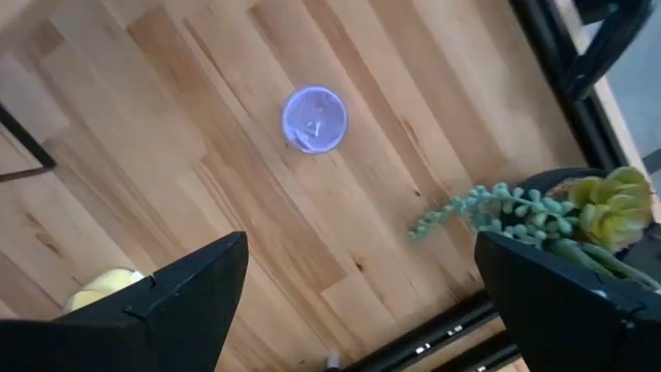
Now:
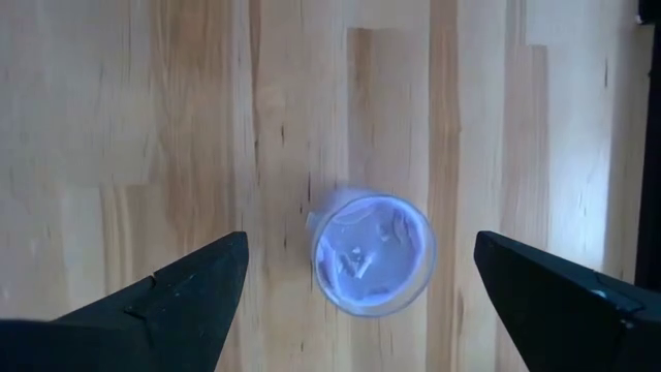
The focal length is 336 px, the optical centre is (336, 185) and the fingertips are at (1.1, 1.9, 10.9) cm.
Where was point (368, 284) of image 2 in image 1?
[324, 137]
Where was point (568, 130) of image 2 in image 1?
out of view
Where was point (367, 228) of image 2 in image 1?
[308, 109]
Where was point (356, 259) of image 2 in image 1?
[312, 128]
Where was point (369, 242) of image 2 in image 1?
[313, 116]
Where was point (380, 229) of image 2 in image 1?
[315, 106]
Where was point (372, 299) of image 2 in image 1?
[332, 143]
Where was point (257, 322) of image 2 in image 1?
[300, 192]
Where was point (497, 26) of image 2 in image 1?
out of view
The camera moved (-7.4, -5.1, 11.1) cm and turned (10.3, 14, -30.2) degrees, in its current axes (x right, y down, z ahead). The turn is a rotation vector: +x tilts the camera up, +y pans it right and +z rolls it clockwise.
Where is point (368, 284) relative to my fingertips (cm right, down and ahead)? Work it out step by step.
In image 1: (324, 137)
Lens distortion: small
Corrected for the turn = (324, 137) rotated by (-10.3, -14, 30.2) degrees = (255, 174)
Shift in x = 255 - 368 = -113 px
Pixels from centre = 255 - 336 = -81 px
Depth = (focal length * move right - pixels from centre * move ahead) / shift = (336 * (-7.4) - (-81) * 11.1) / (-113) = (-2486.4 - (-899.1)) / (-113) = -1587.3 / (-113) = 14.0 cm
Right of the camera = (x - centre x) * depth / focal length = (368 - 336) * 14.0 / 336 = 1.3 cm
Down from the camera = (y - centre y) * depth / focal length = (284 - 185) * 14.0 / 336 = 4.1 cm
From the fingertips = (right, down, depth) - fingertips = (1.3, 4.1, 14.0) - (1.1, 1.9, 10.9) = (0.2, 2.2, 3.1) cm
Between the fingers? no
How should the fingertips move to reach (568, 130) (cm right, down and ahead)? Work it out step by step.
In image 1: out of view, so can't triangulate
Depth by eye ~ 19.2 cm
Right of the camera ~ 13.4 cm
Down from the camera ~ -3.2 cm
From the fingertips = (right, down, depth) - fingertips = (13.4, -3.2, 19.2) - (1.1, 1.9, 10.9) = (12.3, -5.1, 8.3) cm
Between the fingers? no
